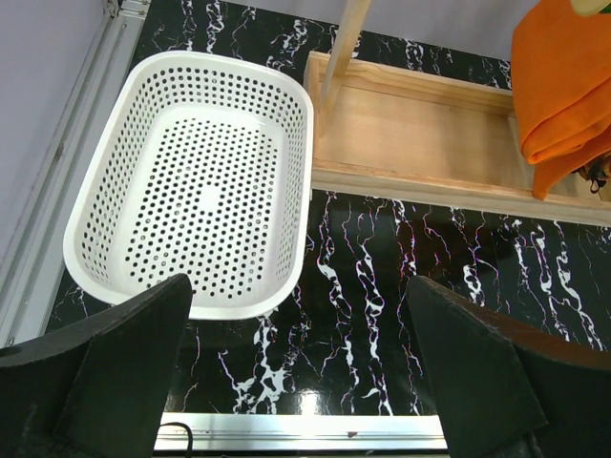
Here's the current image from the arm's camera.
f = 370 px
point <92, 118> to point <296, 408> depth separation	5.3 inches
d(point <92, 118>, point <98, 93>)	2.1 inches
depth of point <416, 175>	21.3 inches
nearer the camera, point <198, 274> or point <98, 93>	point <198, 274>
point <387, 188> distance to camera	21.7 inches
